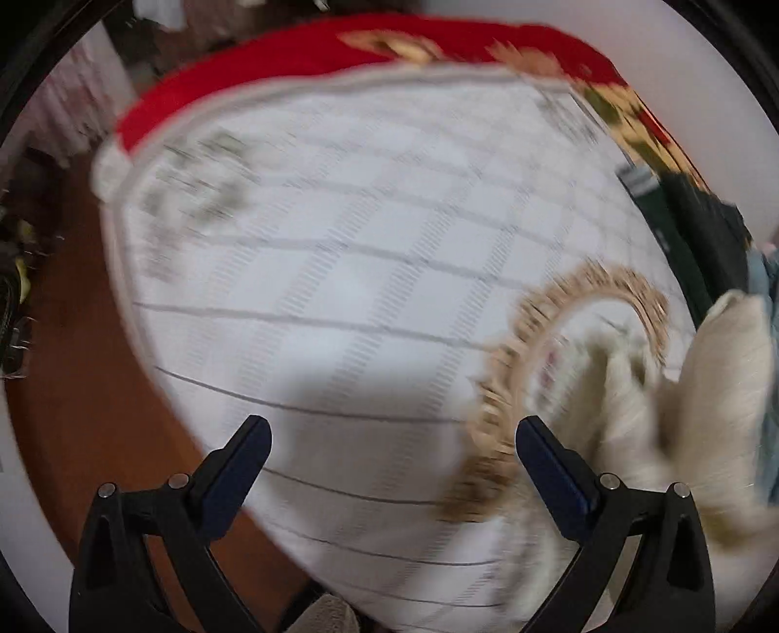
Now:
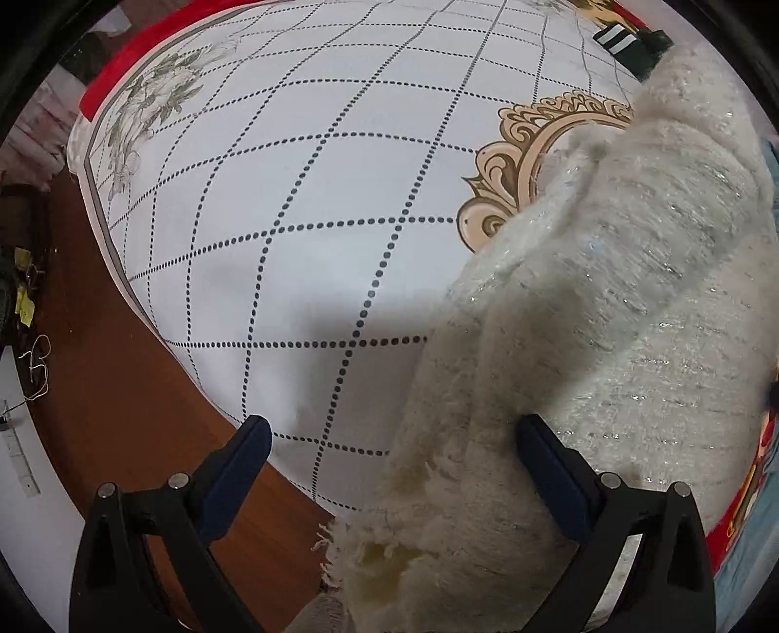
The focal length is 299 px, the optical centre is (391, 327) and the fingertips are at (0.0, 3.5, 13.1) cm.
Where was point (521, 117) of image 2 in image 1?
[533, 307]
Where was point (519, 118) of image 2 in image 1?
[532, 308]
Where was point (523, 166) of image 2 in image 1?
[526, 365]
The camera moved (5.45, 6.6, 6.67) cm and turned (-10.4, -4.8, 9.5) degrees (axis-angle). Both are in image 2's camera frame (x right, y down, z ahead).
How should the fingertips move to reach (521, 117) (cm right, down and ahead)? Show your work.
Match in image 1: (533, 307)
Lens distortion: too large to triangulate
Estimated depth ≈ 14.5 cm
Right of the camera ≈ 8.4 cm
Down from the camera ≈ -13.6 cm
From the fingertips = (right, down, depth) − fingertips = (8.4, -13.6, 14.5) − (0.0, 3.5, 13.1) = (8.4, -17.1, 1.4) cm
Between the fingers? no
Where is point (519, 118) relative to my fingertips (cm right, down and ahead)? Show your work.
Match in image 1: (532, 308)
Lens distortion: too large to triangulate
Estimated depth ≈ 14.5 cm
Right of the camera ≈ 8.3 cm
Down from the camera ≈ -13.5 cm
From the fingertips = (right, down, depth) − fingertips = (8.3, -13.5, 14.5) − (0.0, 3.5, 13.1) = (8.3, -17.0, 1.4) cm
Between the fingers? no
